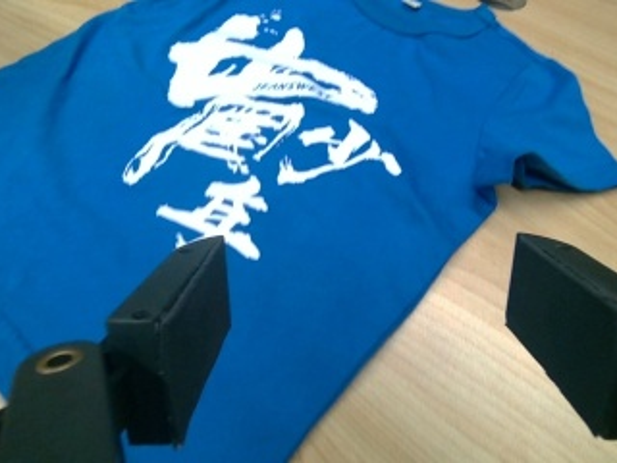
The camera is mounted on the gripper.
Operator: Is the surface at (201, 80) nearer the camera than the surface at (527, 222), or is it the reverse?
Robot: the surface at (527, 222)
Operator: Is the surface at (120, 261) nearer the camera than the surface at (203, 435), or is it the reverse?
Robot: the surface at (203, 435)
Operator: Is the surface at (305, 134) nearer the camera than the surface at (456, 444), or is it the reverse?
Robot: the surface at (456, 444)
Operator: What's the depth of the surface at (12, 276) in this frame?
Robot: 21.9 cm
